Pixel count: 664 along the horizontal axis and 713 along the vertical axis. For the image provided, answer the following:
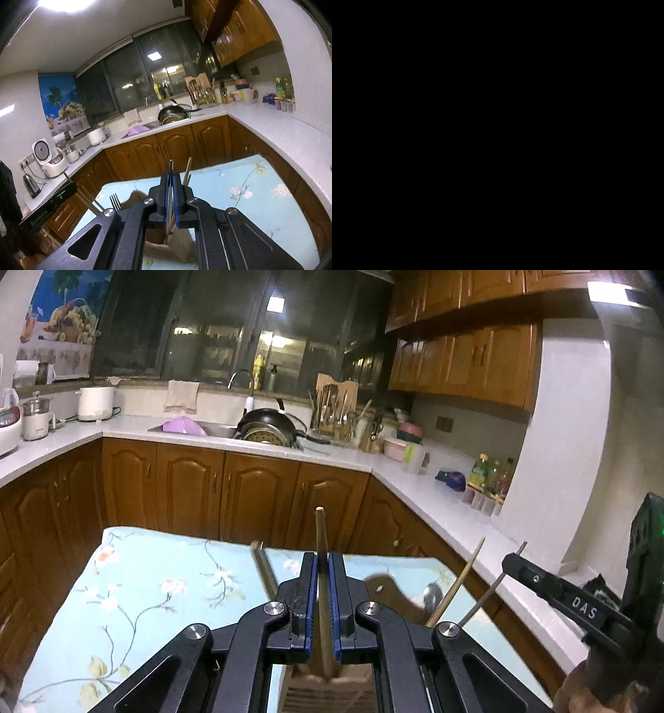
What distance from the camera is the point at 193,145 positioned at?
1224 millimetres

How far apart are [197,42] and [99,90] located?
1736 millimetres

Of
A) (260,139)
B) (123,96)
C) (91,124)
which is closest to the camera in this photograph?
(260,139)

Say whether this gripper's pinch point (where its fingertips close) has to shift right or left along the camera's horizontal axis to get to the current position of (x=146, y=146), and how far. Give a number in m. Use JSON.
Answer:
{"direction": "left", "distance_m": 0.230}

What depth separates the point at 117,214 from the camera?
0.208 feet

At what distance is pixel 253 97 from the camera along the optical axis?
1049 mm

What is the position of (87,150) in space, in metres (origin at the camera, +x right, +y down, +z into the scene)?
(-1.157, 0.103, 1.558)

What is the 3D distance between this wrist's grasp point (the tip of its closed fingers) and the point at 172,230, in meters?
0.10

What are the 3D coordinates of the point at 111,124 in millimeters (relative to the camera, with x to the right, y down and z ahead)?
(-904, -298, 1870)

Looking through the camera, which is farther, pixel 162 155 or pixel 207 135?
pixel 162 155

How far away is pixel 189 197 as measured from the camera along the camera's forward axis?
0.265 ft

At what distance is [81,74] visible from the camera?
171.9cm

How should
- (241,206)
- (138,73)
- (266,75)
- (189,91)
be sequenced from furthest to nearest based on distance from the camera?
(138,73)
(189,91)
(266,75)
(241,206)

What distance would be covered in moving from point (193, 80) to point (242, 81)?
1.906 ft

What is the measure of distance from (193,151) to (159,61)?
1.36 metres

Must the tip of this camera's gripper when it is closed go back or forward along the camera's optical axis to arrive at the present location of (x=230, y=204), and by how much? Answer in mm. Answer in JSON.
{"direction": "forward", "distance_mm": 170}

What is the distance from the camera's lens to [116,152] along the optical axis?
138.8 cm

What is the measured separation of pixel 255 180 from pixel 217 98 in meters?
1.30

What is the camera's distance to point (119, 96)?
1852 millimetres

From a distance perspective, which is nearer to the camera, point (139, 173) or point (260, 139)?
point (260, 139)

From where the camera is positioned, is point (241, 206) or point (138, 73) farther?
point (138, 73)

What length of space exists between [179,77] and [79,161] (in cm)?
165.2

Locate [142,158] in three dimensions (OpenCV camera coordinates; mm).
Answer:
(-281, 171, 1365)

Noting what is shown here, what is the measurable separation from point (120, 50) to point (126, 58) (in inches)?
7.97

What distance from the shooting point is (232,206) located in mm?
292

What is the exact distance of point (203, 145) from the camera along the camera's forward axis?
1203mm

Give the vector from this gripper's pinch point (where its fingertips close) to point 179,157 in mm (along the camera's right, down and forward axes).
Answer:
(109, 113, 1166)
